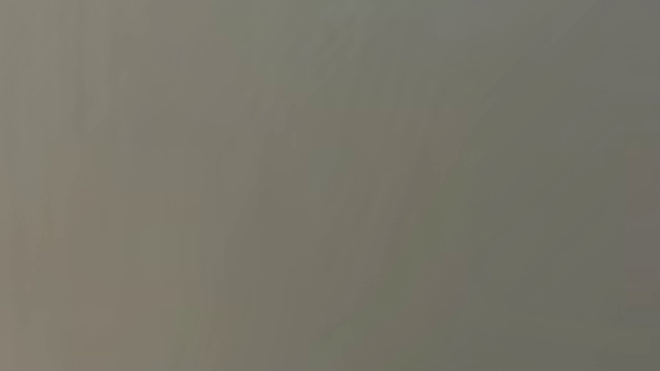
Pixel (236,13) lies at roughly 266 millimeters from the camera.
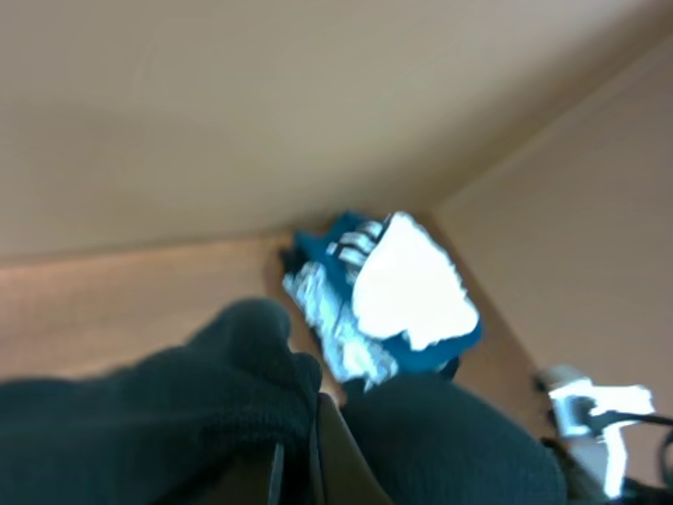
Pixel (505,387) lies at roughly 839 millimeters from the camera.
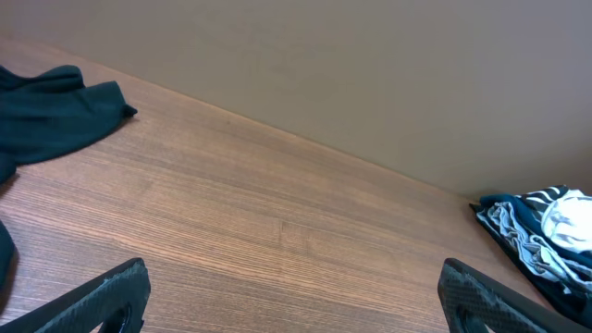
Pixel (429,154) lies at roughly 664 millimeters from the camera.
